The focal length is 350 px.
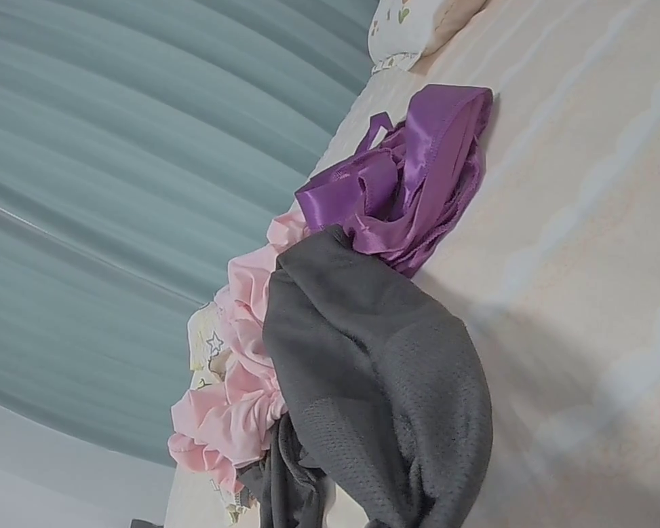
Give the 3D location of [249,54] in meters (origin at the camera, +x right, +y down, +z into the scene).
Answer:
(-0.334, -0.818, 1.322)

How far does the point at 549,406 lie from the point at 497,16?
44.8 centimetres

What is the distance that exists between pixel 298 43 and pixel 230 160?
0.54 meters

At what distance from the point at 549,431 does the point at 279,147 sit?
5.008 feet

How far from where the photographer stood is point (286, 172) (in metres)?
1.54

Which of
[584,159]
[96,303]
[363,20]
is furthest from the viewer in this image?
[96,303]

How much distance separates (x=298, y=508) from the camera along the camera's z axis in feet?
0.68

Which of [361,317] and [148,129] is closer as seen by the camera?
[361,317]

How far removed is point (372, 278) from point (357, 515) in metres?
0.14

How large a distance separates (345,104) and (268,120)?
0.32 meters

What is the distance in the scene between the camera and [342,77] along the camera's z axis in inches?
54.63

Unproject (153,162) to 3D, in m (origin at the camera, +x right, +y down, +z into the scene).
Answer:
(-0.758, -0.447, 1.477)

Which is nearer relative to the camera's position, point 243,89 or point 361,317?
point 361,317

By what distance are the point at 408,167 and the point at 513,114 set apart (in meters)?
0.08

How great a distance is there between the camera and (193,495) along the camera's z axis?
2.144ft

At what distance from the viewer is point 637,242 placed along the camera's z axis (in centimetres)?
10.0

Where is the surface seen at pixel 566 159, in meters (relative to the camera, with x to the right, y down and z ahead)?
(0.117, -0.059, 0.154)

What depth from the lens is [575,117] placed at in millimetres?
161

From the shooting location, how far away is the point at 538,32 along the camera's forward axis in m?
0.25

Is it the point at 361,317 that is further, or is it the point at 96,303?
the point at 96,303

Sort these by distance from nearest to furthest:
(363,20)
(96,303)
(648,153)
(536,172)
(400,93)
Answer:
(648,153), (536,172), (400,93), (363,20), (96,303)

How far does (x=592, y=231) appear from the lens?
121 mm

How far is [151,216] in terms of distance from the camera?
158.0 centimetres
